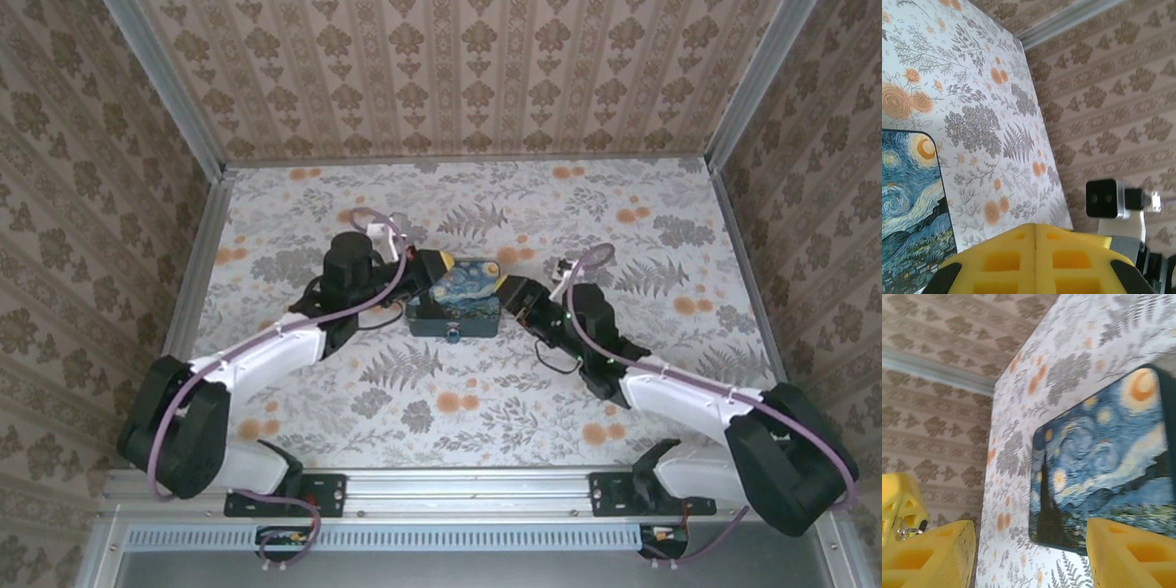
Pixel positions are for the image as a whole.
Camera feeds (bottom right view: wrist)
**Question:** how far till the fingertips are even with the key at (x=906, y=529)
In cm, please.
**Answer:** About 5.0 cm

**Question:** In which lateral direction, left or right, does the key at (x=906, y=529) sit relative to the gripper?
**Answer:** Left

